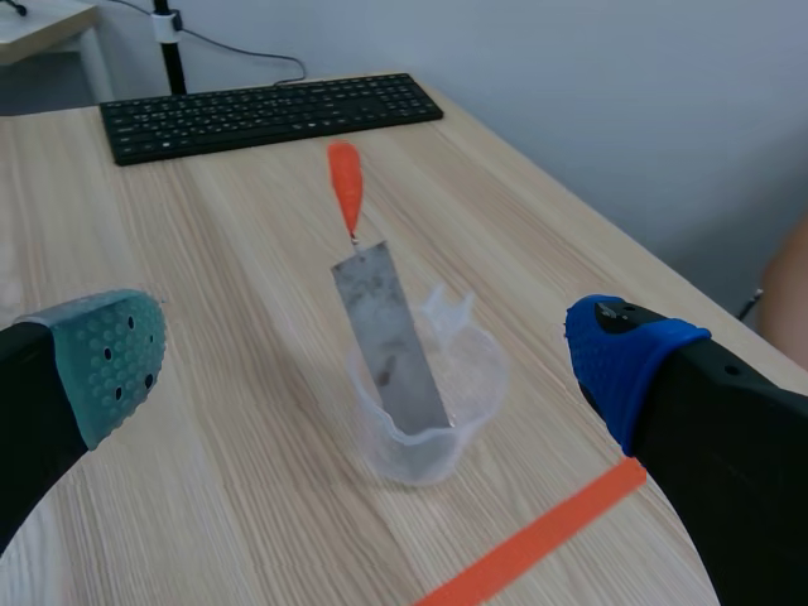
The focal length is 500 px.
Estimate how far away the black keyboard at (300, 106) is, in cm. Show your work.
Actual span ~ 41.4 cm
Edges: (106, 135), (422, 89)
Span in the image = sqrt((422 - 106)**2 + (135 - 89)**2) = 319 px
Distance from the camera = focal length * actual span / span in the image = 500 * 41.4 / 319 = 64.9 cm
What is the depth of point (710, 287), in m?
0.960
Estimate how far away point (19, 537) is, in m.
0.277
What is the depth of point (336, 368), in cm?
38.3
